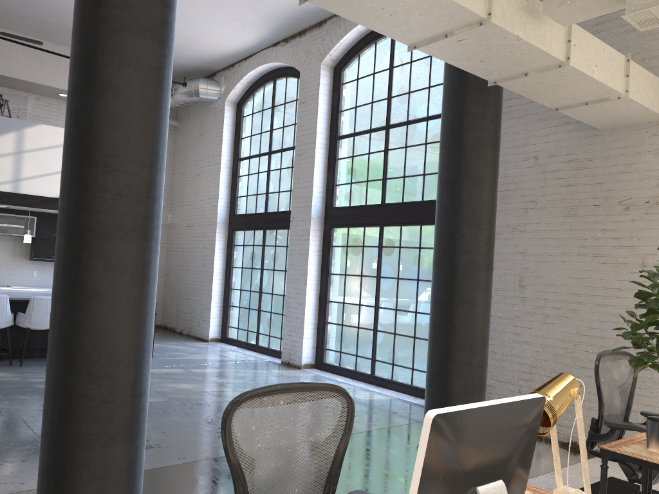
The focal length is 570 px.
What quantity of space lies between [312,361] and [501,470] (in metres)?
7.49

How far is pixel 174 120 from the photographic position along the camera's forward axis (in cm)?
1270

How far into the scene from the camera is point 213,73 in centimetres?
1167

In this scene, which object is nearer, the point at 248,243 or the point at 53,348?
the point at 53,348

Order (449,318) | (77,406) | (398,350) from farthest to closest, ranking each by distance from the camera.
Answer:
(398,350)
(449,318)
(77,406)

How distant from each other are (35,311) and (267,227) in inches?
158

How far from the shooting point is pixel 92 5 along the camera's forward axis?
2905 mm

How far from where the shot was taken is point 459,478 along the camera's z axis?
1365mm

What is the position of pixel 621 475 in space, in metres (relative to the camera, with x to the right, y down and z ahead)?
(2.39, 1.80, 4.66)

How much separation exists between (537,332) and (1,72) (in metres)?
9.81

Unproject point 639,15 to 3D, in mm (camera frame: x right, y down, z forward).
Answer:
(1606, -1245, 2957)

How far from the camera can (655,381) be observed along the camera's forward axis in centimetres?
487

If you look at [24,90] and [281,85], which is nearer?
[281,85]

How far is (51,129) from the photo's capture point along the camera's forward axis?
29.0ft

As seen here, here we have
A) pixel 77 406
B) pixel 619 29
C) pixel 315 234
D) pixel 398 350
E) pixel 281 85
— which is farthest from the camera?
pixel 281 85

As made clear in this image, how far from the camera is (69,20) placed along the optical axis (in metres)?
9.52

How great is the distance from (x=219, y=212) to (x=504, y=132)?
642cm

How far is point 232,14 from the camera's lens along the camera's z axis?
8892mm

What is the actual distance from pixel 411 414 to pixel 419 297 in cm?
166

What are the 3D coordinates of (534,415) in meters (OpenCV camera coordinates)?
(0.56, 0.43, 1.55)

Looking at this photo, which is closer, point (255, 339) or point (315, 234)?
point (315, 234)

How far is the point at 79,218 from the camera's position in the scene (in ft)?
9.42

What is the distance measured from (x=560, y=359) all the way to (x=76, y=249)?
14.9 ft
